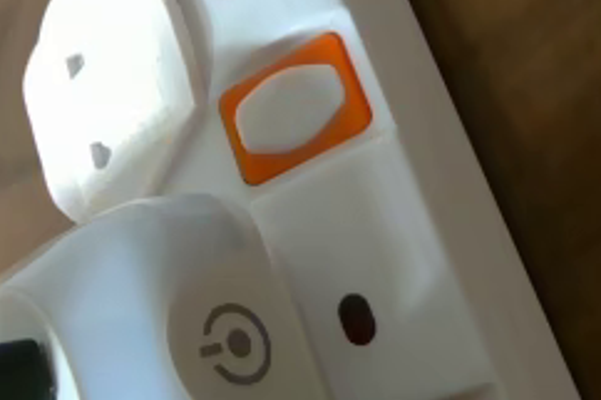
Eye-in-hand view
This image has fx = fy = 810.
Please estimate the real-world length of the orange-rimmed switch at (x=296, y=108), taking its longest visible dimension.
2.1 cm
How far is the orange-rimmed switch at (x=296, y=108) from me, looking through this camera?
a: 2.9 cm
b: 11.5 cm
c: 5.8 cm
b
